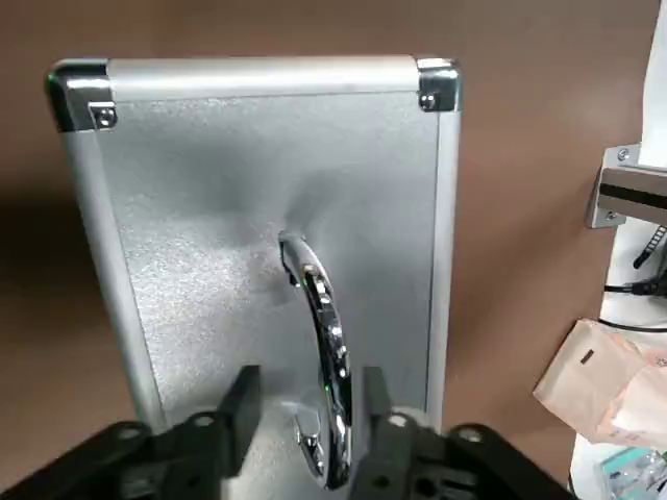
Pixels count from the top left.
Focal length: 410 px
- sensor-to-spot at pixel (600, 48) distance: 34 cm
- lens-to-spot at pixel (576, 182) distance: 38 cm
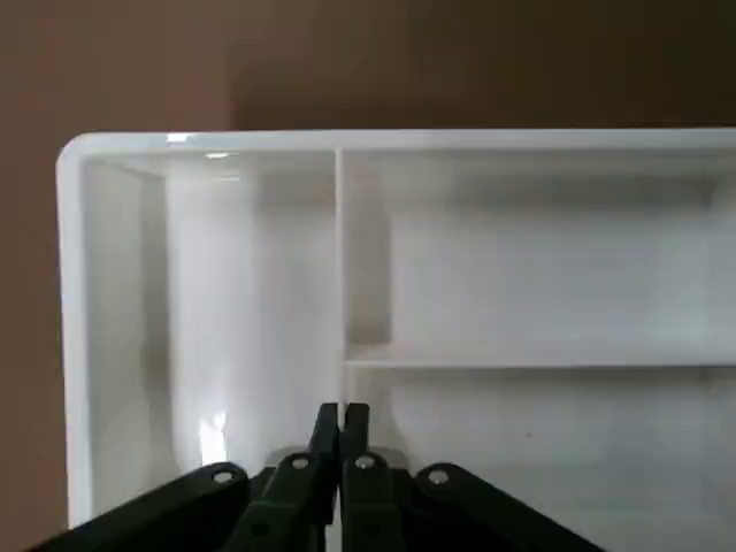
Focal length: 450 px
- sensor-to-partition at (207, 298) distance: 19 cm
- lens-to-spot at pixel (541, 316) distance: 20 cm
